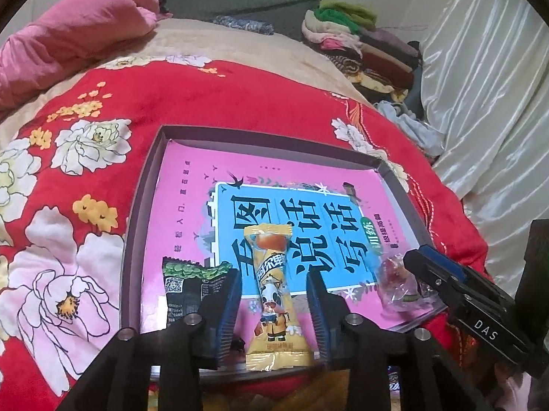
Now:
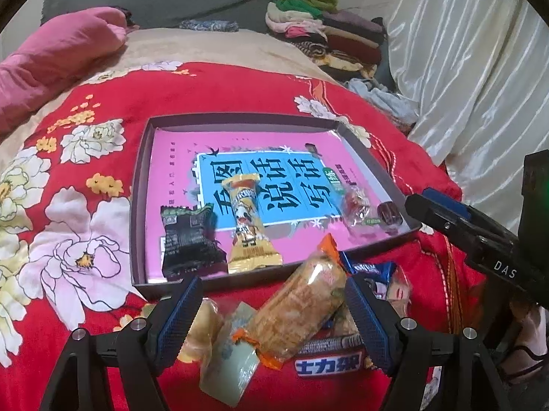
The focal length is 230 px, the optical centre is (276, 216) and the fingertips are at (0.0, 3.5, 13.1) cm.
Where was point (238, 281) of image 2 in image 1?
[258, 379]
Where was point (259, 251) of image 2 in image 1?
[288, 347]
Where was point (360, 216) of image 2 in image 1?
[400, 292]
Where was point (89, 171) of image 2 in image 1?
[78, 189]
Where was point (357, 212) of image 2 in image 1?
[397, 287]
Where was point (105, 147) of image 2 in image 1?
[103, 156]
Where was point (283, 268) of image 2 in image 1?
[313, 369]
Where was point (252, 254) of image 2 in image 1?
[279, 349]
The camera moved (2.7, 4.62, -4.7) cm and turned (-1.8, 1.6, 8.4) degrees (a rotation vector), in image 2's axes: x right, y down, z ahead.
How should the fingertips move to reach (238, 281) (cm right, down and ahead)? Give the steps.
Match in image 1: (258, 379)
Lens distortion: too large to triangulate
Depth ≈ 16.1 cm
Right of the camera ≈ -2.7 cm
Down from the camera ≈ 4.7 cm
Offset = (right, down, depth) − fingertips = (-2.7, 4.7, 16.1) − (0.0, 3.5, 13.1) = (-2.7, 1.2, 3.0) cm
If I closed now, would that point be between the fingertips? no
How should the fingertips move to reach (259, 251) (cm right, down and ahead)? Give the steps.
Match in image 1: (288, 347)
Lens distortion: too large to triangulate
Depth ≈ 16.9 cm
Right of the camera = (x − centre x) × depth / focal length = (259 − 276) × 16.9 / 230 = -1.2 cm
Down from the camera = (y − centre y) × depth / focal length = (251 − 216) × 16.9 / 230 = 2.6 cm
Offset = (right, down, depth) − fingertips = (-1.2, 2.6, 16.9) − (0.0, 3.5, 13.1) = (-1.2, -0.9, 3.8) cm
If I closed now, would that point be between the fingertips? no
